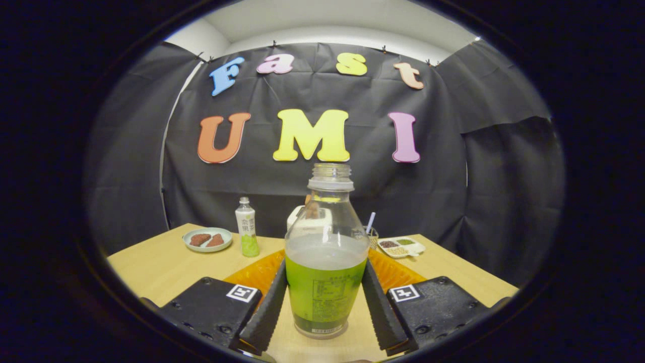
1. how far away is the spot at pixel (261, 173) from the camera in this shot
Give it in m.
around 0.671 metres
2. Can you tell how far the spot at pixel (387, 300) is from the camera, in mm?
around 63 millimetres
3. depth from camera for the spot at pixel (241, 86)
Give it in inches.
around 25.6 inches
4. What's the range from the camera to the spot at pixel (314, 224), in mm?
around 105 millimetres
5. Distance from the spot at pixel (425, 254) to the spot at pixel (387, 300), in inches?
around 21.1 inches
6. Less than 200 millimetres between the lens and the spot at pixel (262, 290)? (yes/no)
yes
